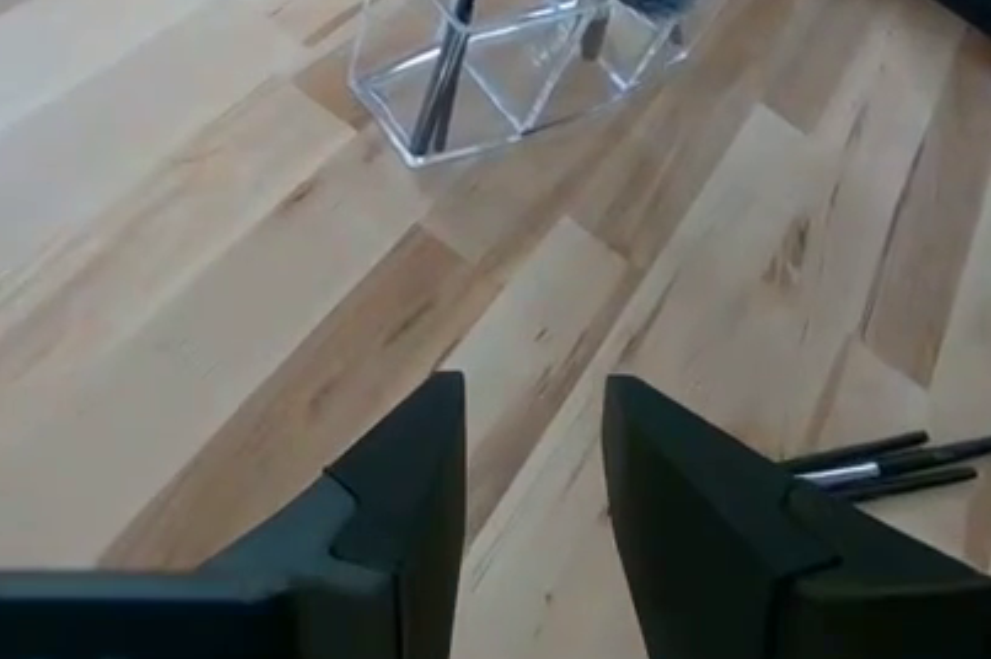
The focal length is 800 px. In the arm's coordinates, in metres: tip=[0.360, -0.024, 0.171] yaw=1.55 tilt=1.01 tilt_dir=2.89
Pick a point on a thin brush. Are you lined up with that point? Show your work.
Thin brush: pixel (429, 138)
Going straight down, the gripper lands at: (327, 641)
Offset right in the image ≈ 0.017 m
Offset up in the image ≈ 0.188 m
Image right, in the arm's axes = (cos(yaw), sin(yaw)) = (cos(1.55), sin(1.55)) = (0.021, 1.000)
Image up, in the arm's axes = (-sin(yaw), cos(yaw)) = (-1.000, 0.021)
Move = offset right × image right + offset up × image up = 0.017 × (0.021, 1.000) + 0.188 × (-1.000, 0.021) = (-0.188, 0.021) m
New position = tip + move = (0.360, -0.024) + (-0.188, 0.021) = (0.172, -0.003) m
Length of the move = √((-0.188)² + 0.021²) = 0.189 m
Lined up (within 0.02 m)? 0.189 ≥ 0.02, so no
